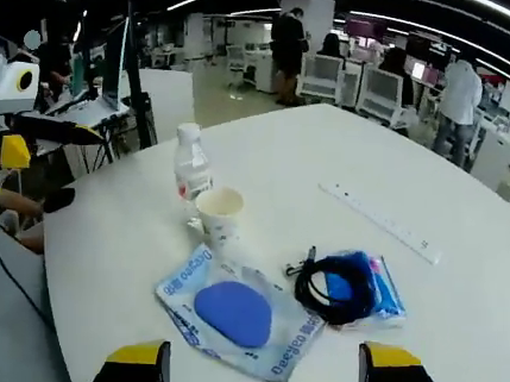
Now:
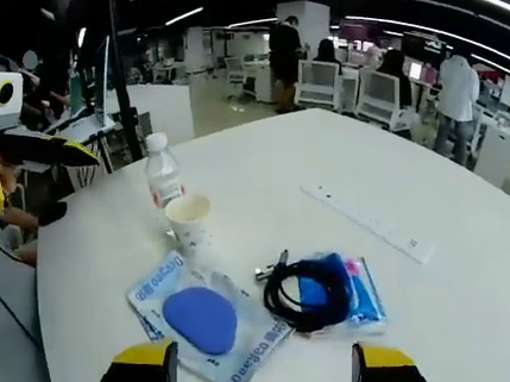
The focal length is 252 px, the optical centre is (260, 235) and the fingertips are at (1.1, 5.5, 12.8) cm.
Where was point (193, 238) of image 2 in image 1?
[224, 232]
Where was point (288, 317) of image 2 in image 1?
[320, 310]
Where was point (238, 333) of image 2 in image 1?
[273, 327]
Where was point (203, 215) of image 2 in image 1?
[237, 211]
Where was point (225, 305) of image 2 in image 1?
[258, 299]
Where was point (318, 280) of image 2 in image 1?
[342, 275]
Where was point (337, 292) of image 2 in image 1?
[360, 287]
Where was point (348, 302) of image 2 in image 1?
[373, 298]
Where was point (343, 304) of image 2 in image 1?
[368, 299]
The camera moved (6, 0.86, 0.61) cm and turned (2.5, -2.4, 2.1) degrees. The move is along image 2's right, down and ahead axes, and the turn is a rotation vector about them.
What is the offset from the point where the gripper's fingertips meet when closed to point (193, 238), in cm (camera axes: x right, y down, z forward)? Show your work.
Same point in image 1: (224, 232)
Lens distortion: small
Without the rotation = (224, 232) rotated by (-2.5, 2.4, -2.1) degrees = (235, 244)
Shift in x = 235 - 193 = 42 px
Pixels from centre = 235 - 260 = -25 px
Depth = (focal length * move right - pixels from centre * move ahead) / shift = (252 * 6 - (-25) * 0.61) / 42 = (1512 - (-15.25)) / 42 = 1527.25 / 42 = 36.4 cm
Right of the camera ≈ -10.0 cm
Down from the camera ≈ 0.4 cm
Offset = (right, down, depth) - fingertips = (-10.0, 0.4, 36.4) - (1.1, 5.5, 12.8) = (-11.1, -5.1, 23.6) cm
If I closed now, would that point be between the fingertips? no
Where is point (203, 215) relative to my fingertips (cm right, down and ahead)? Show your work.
Same point in image 1: (237, 211)
Lens distortion: small
Without the rotation = (237, 211) rotated by (-2.5, 2.4, -2.1) degrees = (247, 223)
Shift in x = 247 - 203 = 44 px
Pixels from centre = 247 - 260 = -13 px
Depth = (focal length * move right - pixels from centre * move ahead) / shift = (252 * 6 - (-13) * 0.61) / 44 = (1512 - (-7.93)) / 44 = 1519.93 / 44 = 34.5 cm
Right of the camera = (x - centre x) * depth / focal length = (203 - 260) * 34.5 / 252 = -7.8 cm
Down from the camera = (y - centre y) * depth / focal length = (215 - 235) * 34.5 / 252 = -2.7 cm
Offset = (right, down, depth) - fingertips = (-7.8, -2.7, 34.5) - (1.1, 5.5, 12.8) = (-8.9, -8.2, 21.7) cm
If I closed now, would that point be between the fingertips? no
